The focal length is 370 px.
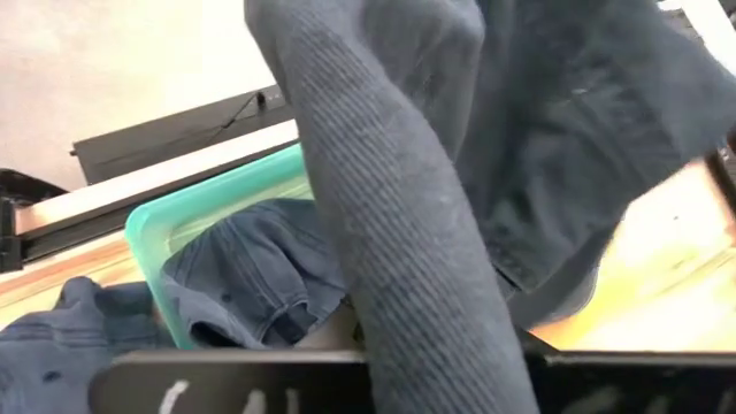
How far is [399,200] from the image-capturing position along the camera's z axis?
0.06m

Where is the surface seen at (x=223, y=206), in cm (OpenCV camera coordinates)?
(-12.1, -0.3, 30.6)

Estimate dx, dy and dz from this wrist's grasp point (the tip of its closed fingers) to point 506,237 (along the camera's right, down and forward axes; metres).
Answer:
(0.045, -0.008, 0.043)

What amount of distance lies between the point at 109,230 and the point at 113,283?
4.4 centimetres

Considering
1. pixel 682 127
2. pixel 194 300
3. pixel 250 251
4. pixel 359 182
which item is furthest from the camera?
pixel 250 251

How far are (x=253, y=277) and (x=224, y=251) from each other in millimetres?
33

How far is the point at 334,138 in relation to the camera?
6.8 centimetres

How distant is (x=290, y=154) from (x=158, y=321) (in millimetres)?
172

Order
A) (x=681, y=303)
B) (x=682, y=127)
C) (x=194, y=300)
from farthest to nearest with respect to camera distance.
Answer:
(x=681, y=303) > (x=194, y=300) > (x=682, y=127)

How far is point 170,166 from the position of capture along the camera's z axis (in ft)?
1.09

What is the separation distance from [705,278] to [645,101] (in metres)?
0.46

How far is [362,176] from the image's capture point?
0.07 m

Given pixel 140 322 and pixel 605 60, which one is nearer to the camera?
pixel 605 60

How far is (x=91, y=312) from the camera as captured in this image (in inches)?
10.11

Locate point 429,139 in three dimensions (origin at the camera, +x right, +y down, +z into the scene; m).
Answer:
(0.011, -0.014, 0.072)

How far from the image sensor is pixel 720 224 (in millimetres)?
479

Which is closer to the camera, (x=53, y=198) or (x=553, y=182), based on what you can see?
(x=553, y=182)

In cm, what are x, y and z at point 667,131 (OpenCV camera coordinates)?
(11.2, -3.0, 13.9)

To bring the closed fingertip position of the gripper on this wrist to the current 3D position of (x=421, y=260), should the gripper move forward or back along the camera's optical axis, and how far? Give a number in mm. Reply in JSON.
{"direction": "back", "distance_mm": 51}

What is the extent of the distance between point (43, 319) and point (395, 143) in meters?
0.31

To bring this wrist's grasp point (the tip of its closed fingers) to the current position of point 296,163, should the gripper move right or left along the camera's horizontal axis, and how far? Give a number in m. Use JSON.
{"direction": "left", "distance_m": 0.072}

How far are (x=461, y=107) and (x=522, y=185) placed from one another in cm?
4.5

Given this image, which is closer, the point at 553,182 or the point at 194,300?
the point at 553,182

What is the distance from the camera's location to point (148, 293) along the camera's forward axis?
0.979 ft

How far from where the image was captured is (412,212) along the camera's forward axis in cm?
6.3

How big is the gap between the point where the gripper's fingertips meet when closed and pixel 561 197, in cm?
8.6

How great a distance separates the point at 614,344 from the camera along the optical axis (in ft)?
1.33
